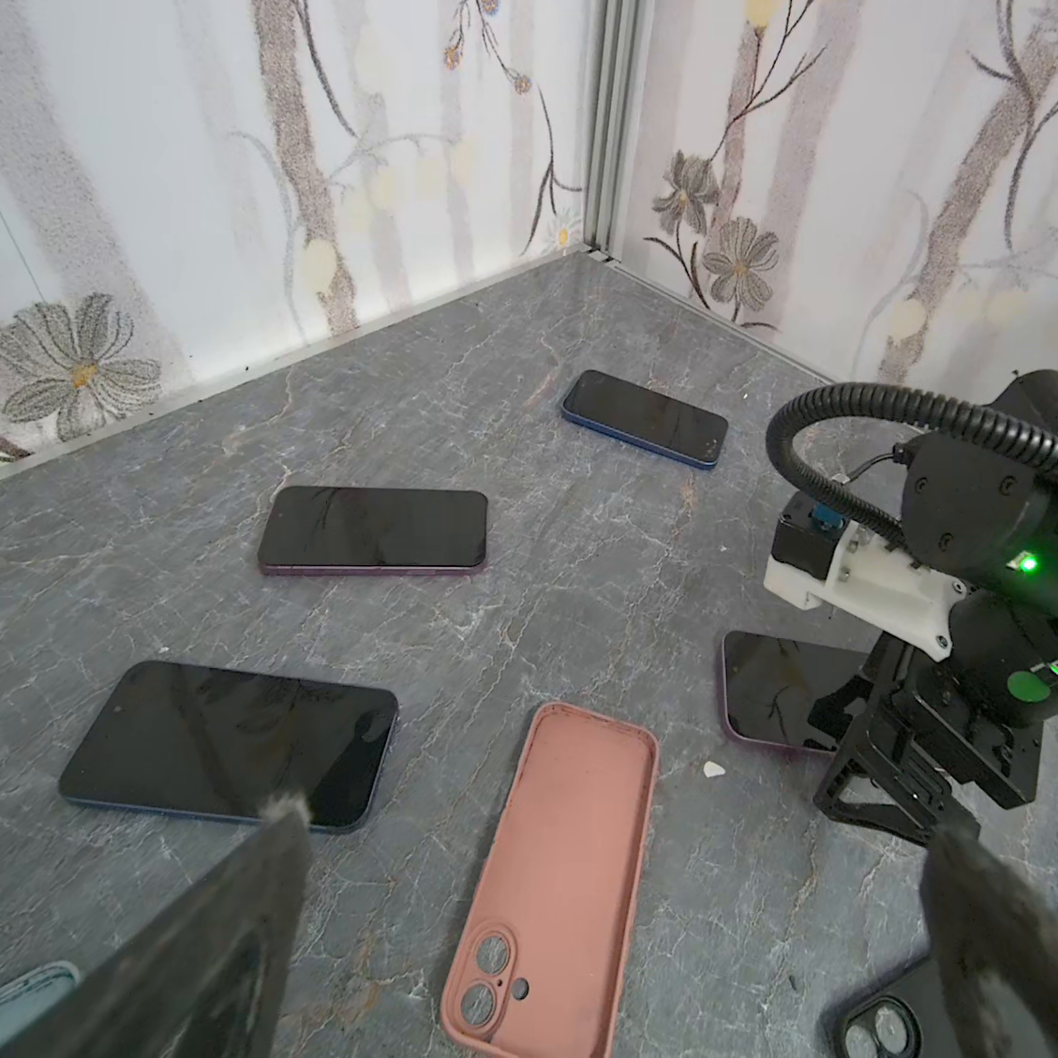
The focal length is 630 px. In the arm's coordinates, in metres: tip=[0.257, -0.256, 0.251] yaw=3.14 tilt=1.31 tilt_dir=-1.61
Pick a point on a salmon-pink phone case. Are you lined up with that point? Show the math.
Salmon-pink phone case: at (532, 990)
Where the gripper would land if it went straight down: below the picture
Gap right in the picture ≈ 0.000 m
Gap up in the picture ≈ 0.033 m
Picture right, in the arm's axes = (cos(yaw), sin(yaw)) = (cos(3.14), sin(3.14)) = (-1.000, 0.002)
Picture up, in the arm's axes = (-sin(yaw), cos(yaw)) = (-0.002, -1.000)
Move = gap right × picture right + gap up × picture up = 0.000 × (-1.000, 0.002) + 0.033 × (-0.002, -1.000) = (0.000, -0.033) m
New position = tip + move = (0.257, -0.256) + (0.000, -0.033) = (0.257, -0.289) m
Length of the move = √(0.000² + (-0.033)²) = 0.033 m
Lined up (within 0.02 m)? 0.033 ≥ 0.02, so no
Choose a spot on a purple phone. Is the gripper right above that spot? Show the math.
Purple phone: at (333, 529)
Where the gripper would land if it went straight down: below the picture
Gap right in the picture ≈ -0.156 m
Gap up in the picture ≈ 0.269 m
Picture right, in the arm's axes = (cos(yaw), sin(yaw)) = (cos(3.14), sin(3.14)) = (-1.000, 0.002)
Picture up, in the arm's axes = (-sin(yaw), cos(yaw)) = (-0.002, -1.000)
Move = gap right × picture right + gap up × picture up = -0.156 × (-1.000, 0.002) + 0.269 × (-0.002, -1.000) = (0.155, -0.269) m
New position = tip + move = (0.257, -0.256) + (0.155, -0.269) = (0.412, -0.525) m
Length of the move = √(0.155² + (-0.269)²) = 0.310 m
Lined up (within 0.02 m)? 0.310 ≥ 0.02, so no
